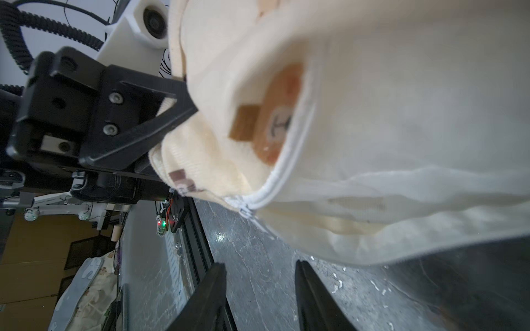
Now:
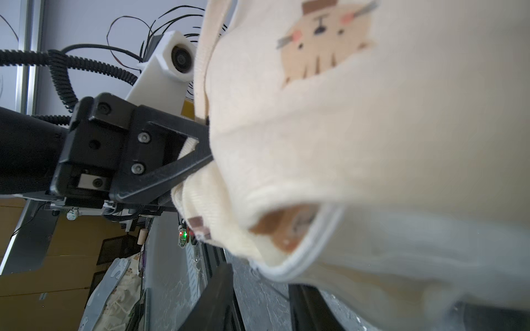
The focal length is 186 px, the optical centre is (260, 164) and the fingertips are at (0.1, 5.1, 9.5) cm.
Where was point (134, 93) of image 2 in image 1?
[101, 56]
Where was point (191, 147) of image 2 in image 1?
[169, 106]
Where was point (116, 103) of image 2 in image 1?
[82, 59]
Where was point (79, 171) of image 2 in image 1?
[41, 133]
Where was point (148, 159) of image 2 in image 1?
[121, 121]
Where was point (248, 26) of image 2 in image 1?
out of view
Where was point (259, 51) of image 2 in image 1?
out of view
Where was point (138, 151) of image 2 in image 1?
[110, 111]
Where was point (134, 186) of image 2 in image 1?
[107, 147]
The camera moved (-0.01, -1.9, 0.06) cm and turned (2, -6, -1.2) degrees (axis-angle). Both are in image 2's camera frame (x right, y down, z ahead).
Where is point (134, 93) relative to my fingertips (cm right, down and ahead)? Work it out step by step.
Same point in image 1: (101, 56)
Lens distortion: small
Corrected for the turn = (101, 56) rotated by (-2, 6, 1.2) degrees = (136, 69)
Parallax in y = 69 − 93 = -24 px
Pixels from centre = 69 − 164 = -95 px
Depth = (focal length × move down − pixels from centre × move ahead) ÷ parallax = (186 × (-1.9) − (-95) × 0.06) ÷ (-24) = (-353.4 − (-5.7)) ÷ (-24) = -347.7 ÷ (-24) = 14.5 cm
Right of the camera ≈ -9.9 cm
Down from the camera ≈ -5.2 cm
From the fingertips = (right, down, depth) − fingertips = (-9.9, -5.2, 14.5) − (0.1, 5.1, 9.5) = (-10.0, -10.3, 5.0) cm
Between the fingers? no
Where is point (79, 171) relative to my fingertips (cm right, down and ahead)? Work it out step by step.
Same point in image 1: (41, 133)
Lens distortion: small, but non-square pixels can throw off triangulation
Estimated depth ≈ 12.4 cm
Right of the camera = (x − centre x) × depth ÷ focal length = (79 − 260) × 12.4 ÷ 186 = -12.1 cm
Down from the camera = (y − centre y) × depth ÷ focal length = (171 − 164) × 12.4 ÷ 186 = 0.5 cm
From the fingertips = (right, down, depth) − fingertips = (-12.1, 0.5, 12.4) − (0.1, 5.1, 9.5) = (-12.2, -4.6, 2.9) cm
Between the fingers? no
